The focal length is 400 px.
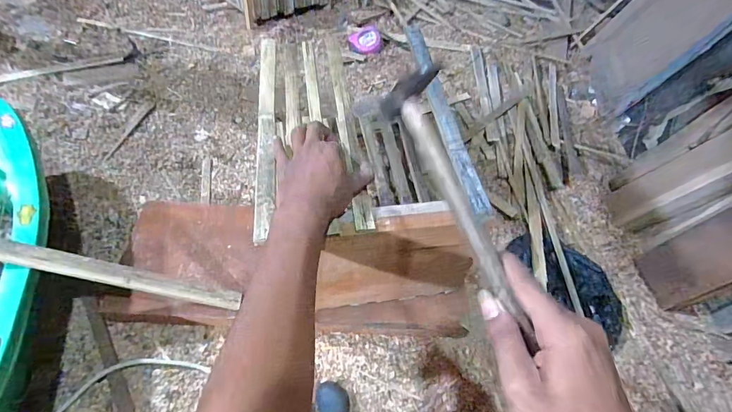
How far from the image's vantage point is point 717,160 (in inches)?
25.46

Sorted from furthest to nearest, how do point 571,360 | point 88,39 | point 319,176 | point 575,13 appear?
point 575,13
point 88,39
point 319,176
point 571,360

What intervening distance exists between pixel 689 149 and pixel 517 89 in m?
0.408

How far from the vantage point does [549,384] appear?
9.69 inches

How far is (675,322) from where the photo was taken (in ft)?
2.095

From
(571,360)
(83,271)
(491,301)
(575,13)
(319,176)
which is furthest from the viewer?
(575,13)

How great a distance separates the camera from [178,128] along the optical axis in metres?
0.867

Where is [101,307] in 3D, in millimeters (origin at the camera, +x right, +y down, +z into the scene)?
(-395, 151, 602)

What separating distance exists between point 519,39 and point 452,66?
0.322 m

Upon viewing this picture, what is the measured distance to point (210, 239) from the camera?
0.662m

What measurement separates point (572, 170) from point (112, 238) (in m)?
0.896

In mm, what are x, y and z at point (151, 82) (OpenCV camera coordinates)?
(-502, -289, 943)

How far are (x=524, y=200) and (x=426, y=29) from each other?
0.670 metres

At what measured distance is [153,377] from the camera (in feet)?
1.843

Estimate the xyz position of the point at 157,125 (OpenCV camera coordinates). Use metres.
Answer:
(-0.449, -0.172, 0.865)

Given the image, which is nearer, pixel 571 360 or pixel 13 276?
pixel 571 360

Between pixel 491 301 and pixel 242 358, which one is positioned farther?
pixel 491 301

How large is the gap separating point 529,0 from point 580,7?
16.9 centimetres

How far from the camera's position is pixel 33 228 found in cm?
52.8

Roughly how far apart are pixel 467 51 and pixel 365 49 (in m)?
0.295

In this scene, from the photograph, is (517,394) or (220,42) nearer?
(517,394)

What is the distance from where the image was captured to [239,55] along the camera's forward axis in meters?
1.062

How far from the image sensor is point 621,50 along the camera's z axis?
3.324 feet
